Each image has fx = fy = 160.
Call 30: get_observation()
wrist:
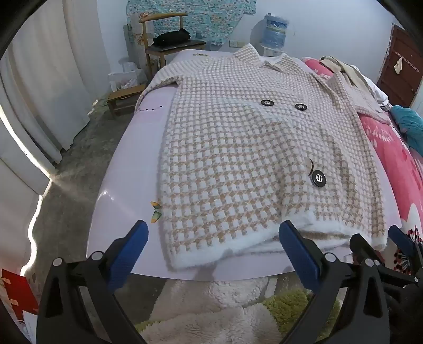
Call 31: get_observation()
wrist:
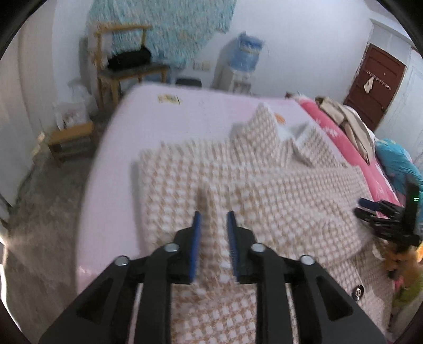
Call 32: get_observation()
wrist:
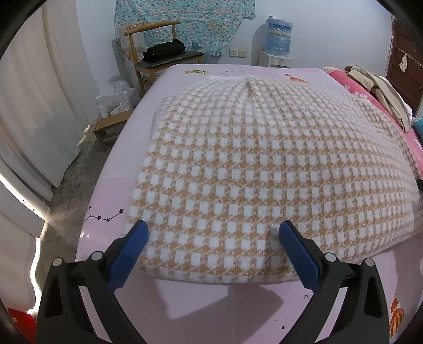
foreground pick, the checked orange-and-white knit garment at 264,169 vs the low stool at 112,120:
the checked orange-and-white knit garment
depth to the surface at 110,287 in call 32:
5 centimeters
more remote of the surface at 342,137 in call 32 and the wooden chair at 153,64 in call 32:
the wooden chair at 153,64 in call 32
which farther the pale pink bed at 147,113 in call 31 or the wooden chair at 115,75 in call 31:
the wooden chair
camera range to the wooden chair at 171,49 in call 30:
87 centimeters
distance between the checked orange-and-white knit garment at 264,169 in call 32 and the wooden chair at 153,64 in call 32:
102 centimeters
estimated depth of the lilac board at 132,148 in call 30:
24 centimeters
